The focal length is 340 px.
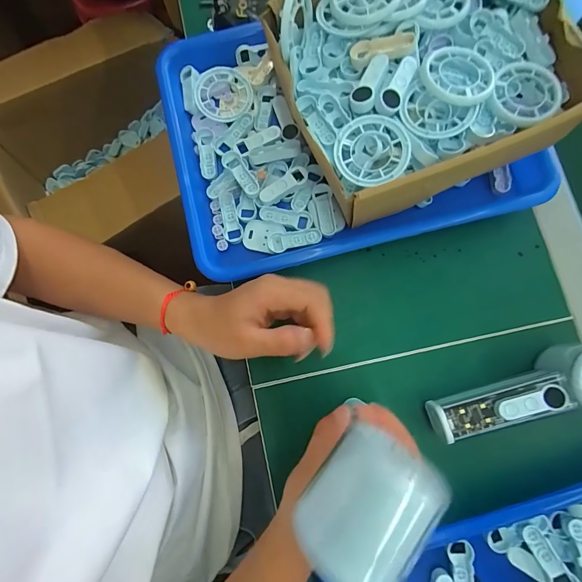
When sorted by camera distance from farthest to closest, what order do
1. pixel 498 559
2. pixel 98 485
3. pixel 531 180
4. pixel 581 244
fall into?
pixel 581 244, pixel 531 180, pixel 498 559, pixel 98 485

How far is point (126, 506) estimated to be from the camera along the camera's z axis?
0.244 m

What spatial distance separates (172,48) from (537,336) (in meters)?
0.441

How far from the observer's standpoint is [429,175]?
0.813 feet

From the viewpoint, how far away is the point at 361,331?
0.313 metres

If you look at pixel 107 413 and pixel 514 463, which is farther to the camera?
pixel 514 463

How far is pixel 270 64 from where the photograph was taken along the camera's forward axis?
1.157 ft

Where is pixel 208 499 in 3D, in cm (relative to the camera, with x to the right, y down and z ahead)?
(-8.3, 20.8, 34.0)

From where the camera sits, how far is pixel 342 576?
14.8 centimetres

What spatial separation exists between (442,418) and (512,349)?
0.325 feet

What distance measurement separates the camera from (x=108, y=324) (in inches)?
13.22

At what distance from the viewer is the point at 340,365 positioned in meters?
0.309

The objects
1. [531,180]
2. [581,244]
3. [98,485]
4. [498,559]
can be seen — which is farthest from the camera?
[581,244]

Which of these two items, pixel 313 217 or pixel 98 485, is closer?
pixel 98 485

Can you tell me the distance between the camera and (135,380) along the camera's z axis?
0.285 meters

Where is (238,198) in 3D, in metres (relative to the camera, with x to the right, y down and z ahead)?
(-0.050, -0.088, 0.326)

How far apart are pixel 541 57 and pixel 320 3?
18.5cm

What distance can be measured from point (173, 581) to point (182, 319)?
25.0 centimetres

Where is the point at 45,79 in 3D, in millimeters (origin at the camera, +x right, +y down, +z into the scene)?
(-433, -373, 599)

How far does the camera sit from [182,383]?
1.120 ft

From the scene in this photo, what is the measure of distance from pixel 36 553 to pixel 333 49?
404 millimetres

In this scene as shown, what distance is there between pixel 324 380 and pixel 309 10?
0.319 meters

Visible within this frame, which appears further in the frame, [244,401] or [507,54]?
[244,401]
